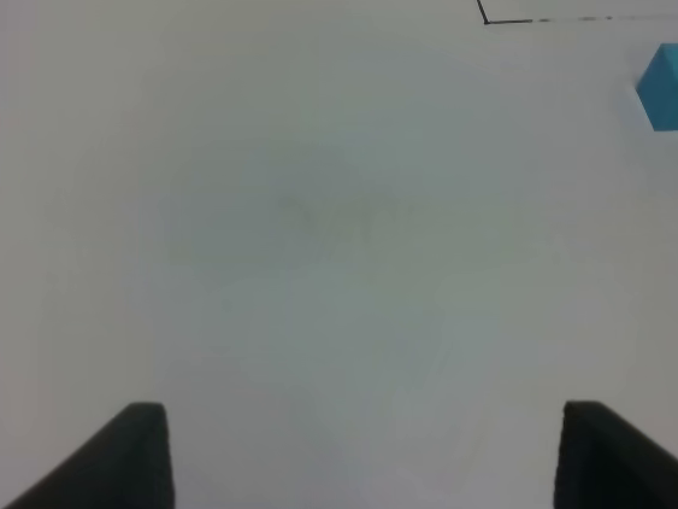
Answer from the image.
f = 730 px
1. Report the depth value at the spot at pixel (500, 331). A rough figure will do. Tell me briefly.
Roughly 0.39 m from the viewpoint.
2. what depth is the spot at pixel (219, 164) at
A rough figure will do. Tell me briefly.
Somewhere near 0.44 m.
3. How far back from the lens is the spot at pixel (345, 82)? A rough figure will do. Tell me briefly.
About 0.48 m.
